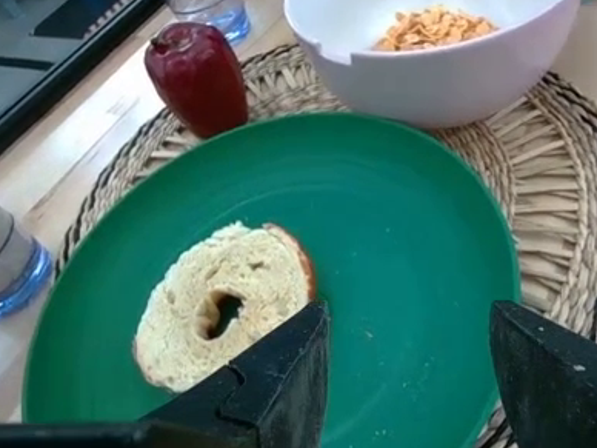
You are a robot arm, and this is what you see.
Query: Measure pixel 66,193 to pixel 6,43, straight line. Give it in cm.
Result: 297 centimeters
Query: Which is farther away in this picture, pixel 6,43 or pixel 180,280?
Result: pixel 6,43
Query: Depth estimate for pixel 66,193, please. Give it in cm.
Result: 44 centimeters
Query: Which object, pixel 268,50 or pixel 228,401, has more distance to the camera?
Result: pixel 268,50
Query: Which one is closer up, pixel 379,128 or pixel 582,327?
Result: pixel 582,327
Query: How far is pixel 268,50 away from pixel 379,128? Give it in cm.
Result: 22 centimeters
